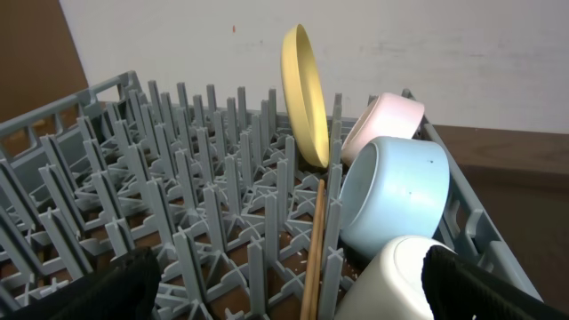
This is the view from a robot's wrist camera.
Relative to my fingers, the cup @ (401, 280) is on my right.
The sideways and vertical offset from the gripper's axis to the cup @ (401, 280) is 6 cm to the right and 6 cm down.
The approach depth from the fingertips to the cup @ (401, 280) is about 4 cm.
